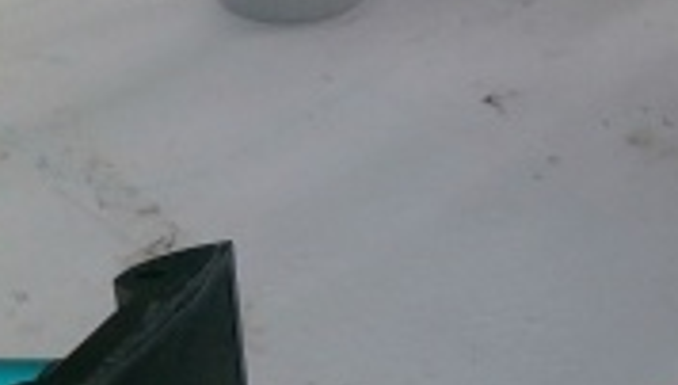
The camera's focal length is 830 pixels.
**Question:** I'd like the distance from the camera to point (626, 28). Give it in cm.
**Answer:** Approximately 31.6 centimetres.

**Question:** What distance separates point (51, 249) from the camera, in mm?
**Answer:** 234 millimetres from the camera.

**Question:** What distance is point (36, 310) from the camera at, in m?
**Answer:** Around 0.215 metres.

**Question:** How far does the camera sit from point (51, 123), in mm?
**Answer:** It's about 283 millimetres away.

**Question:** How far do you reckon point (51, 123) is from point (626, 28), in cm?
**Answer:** Just about 20.8 centimetres.

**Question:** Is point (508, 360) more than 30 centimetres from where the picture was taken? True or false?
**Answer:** false

